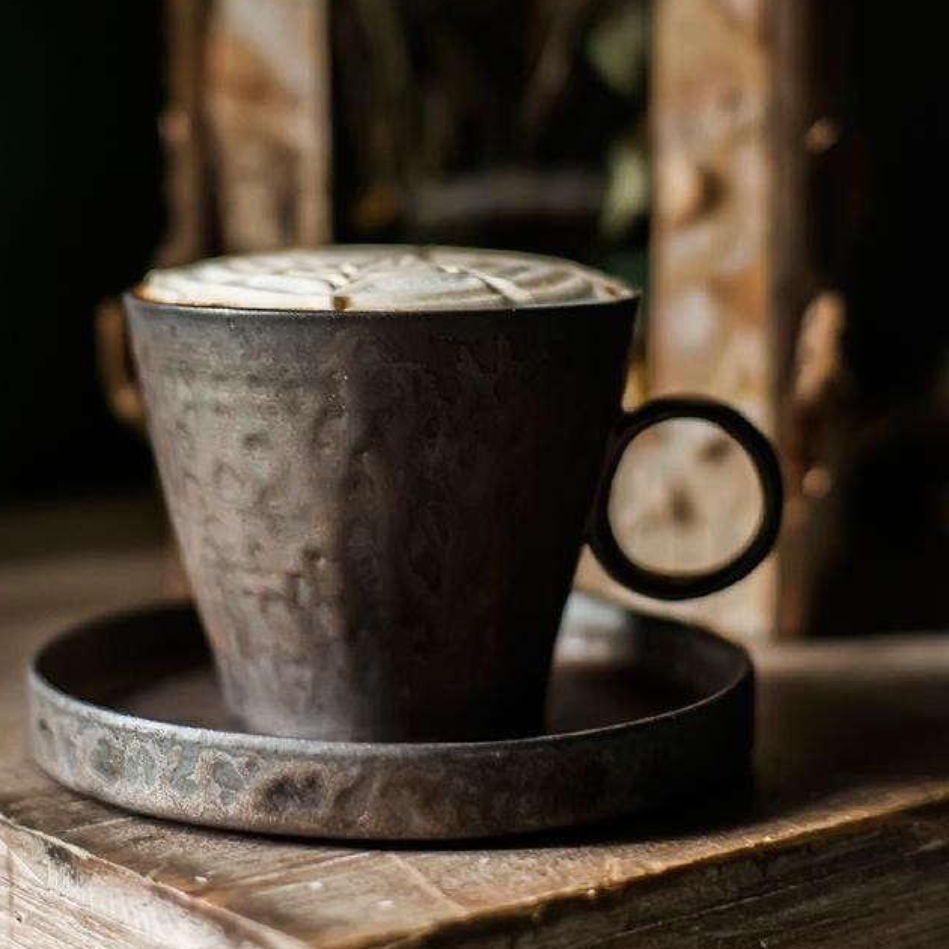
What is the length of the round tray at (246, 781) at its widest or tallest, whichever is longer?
0.121 metres
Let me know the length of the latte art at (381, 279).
0.083 metres
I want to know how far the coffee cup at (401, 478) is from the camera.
0.482 metres
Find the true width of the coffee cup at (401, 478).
0.085 metres
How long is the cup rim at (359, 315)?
0.089 metres
